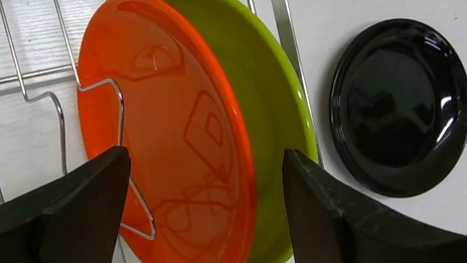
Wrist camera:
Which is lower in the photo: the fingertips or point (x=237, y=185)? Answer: point (x=237, y=185)
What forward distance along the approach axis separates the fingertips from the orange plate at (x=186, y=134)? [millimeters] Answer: 21
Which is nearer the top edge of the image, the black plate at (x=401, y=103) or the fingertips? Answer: the black plate at (x=401, y=103)
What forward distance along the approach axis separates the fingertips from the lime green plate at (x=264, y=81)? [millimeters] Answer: 30
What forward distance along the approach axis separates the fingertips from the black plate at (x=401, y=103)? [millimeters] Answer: 142
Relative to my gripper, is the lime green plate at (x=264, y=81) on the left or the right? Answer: right
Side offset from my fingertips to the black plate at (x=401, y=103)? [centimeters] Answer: right by 16.3
